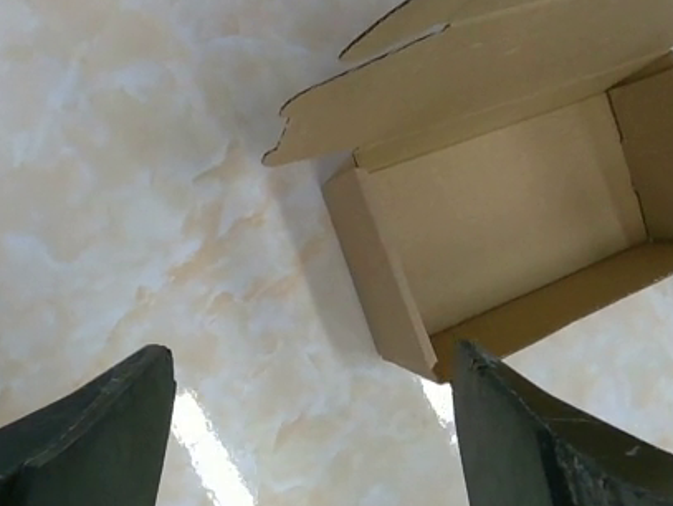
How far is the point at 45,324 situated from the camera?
27.3 centimetres

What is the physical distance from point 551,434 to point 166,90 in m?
0.249

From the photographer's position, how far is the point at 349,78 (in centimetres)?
18.9

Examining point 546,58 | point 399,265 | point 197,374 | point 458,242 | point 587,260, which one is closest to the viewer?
point 546,58

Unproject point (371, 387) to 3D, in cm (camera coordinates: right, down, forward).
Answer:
(1.7, 6.7, 32.0)

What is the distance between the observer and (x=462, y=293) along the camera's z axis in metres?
0.337

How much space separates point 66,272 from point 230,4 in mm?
145

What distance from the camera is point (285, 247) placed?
1.012 ft

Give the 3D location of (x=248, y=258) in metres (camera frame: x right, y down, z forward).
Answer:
(-0.041, 0.003, 0.303)

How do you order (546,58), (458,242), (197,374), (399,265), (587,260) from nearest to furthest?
(546,58) → (399,265) → (197,374) → (458,242) → (587,260)

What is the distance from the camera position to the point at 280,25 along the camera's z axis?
31.1cm

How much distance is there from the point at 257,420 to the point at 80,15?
0.200 meters

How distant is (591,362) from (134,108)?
27.4 centimetres

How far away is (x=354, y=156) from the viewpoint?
29.2 centimetres

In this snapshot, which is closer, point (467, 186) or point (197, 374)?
point (197, 374)

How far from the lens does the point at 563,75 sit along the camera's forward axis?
28.3 centimetres

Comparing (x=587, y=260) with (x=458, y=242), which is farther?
(x=587, y=260)

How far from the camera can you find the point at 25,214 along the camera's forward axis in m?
0.272

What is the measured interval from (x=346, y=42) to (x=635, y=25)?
0.431 ft

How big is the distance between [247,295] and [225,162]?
0.205ft

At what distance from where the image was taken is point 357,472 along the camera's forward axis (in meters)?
0.316

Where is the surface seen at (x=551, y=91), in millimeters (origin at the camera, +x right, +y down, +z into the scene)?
(99, -74, 306)
